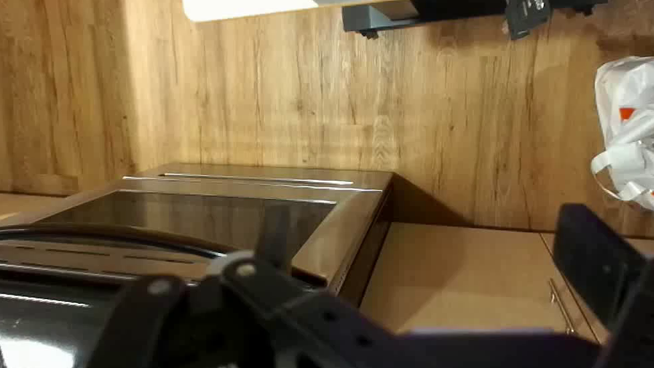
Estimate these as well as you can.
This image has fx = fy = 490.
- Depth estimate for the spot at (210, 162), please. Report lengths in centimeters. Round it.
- 164 centimeters
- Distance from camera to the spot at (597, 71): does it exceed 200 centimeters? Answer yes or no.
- no
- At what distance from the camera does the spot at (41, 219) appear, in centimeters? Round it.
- 110 centimeters
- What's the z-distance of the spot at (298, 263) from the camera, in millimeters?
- 803 millimeters
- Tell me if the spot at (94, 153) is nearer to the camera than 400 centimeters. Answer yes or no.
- yes
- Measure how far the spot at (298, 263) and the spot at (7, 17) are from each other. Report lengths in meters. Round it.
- 1.57 meters
